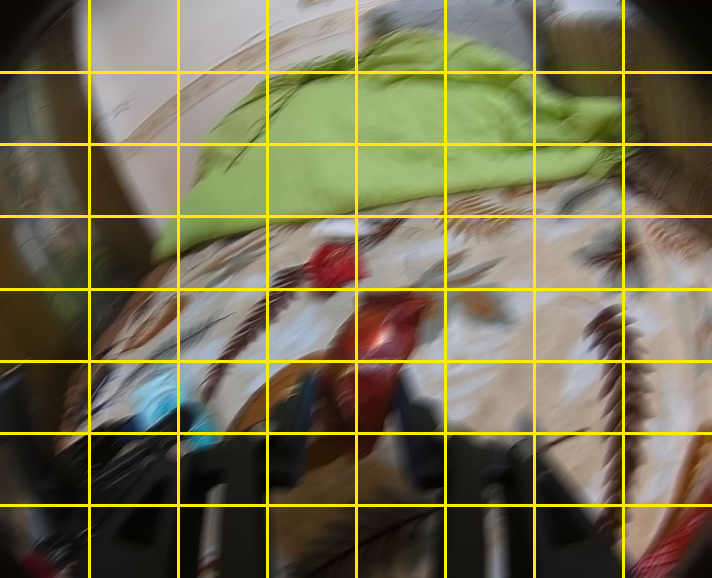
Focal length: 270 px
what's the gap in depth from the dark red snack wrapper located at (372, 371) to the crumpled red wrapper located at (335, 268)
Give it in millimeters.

approx. 214 millimetres

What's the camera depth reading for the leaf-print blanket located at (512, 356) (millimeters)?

approx. 187 millimetres

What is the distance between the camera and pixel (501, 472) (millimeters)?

approx. 62 millimetres

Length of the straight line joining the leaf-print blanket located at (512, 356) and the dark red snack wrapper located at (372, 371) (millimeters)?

approx. 144 millimetres

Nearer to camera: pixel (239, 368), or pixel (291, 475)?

pixel (291, 475)

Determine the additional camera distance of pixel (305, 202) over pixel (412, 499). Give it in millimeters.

approx. 375 millimetres

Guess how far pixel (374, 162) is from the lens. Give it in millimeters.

approx. 489 millimetres

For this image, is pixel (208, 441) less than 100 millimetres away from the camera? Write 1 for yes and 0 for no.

0

